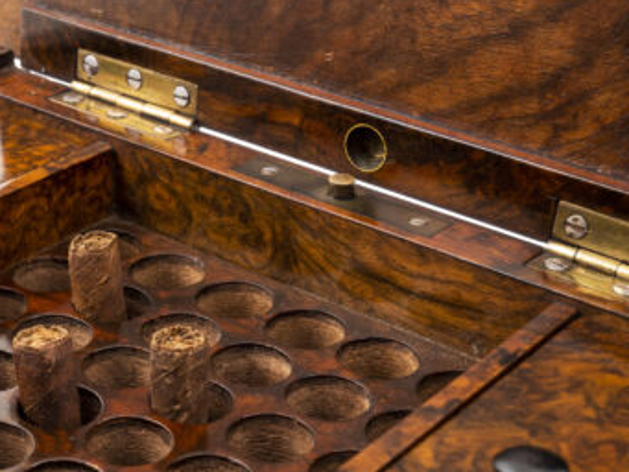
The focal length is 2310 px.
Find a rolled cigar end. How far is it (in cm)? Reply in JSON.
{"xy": [47, 377], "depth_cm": 64.2}
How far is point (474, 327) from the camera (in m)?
0.668
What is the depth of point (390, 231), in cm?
67.9
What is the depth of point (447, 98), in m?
0.683
